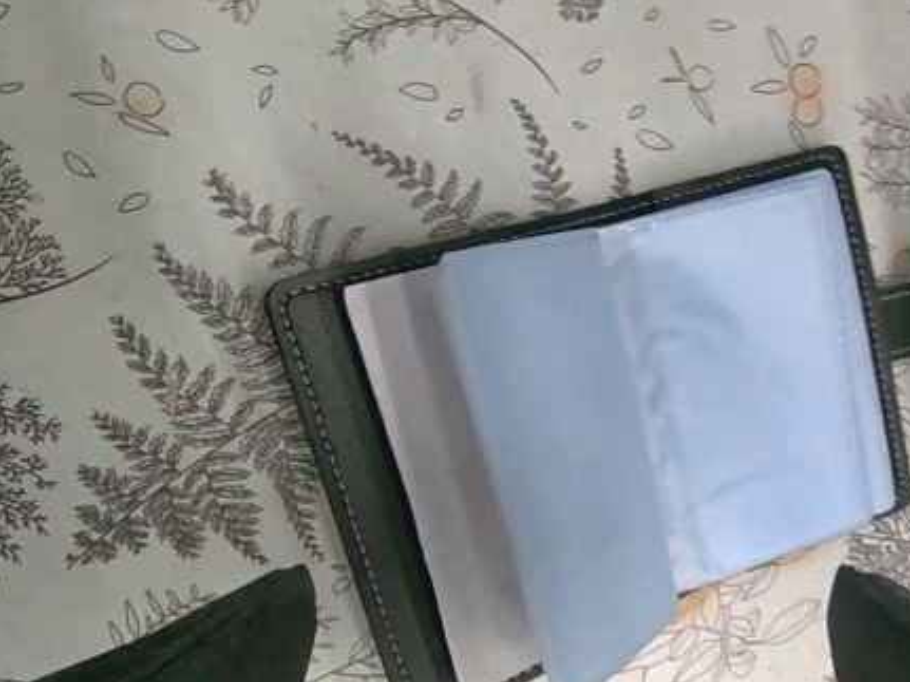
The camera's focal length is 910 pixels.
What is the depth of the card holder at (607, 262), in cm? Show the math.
True span: about 9.9 cm
Edges: (649, 194), (745, 568)
Span in pixels = sqrt((745 - 649)^2 + (568 - 194)^2) = 386 px
Depth = focal length * true span / span in pixels = 910 * 9.9 / 386 = 23.3 cm
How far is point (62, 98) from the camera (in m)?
0.18
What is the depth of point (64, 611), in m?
0.20
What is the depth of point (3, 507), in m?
0.19
